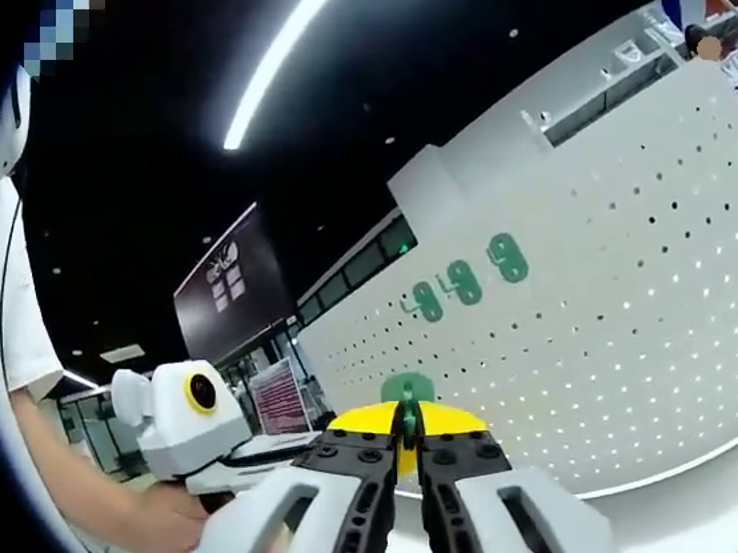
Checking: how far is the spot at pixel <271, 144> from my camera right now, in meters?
Around 2.14 meters.

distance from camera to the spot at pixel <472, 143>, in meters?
Roughly 2.57 meters from the viewpoint.

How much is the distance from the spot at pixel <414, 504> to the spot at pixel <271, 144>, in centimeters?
My estimate is 251 centimeters.

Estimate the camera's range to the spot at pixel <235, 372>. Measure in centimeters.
Approximately 397 centimeters.

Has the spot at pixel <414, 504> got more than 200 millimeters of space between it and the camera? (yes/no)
yes

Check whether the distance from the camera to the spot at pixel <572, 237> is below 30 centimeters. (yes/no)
yes

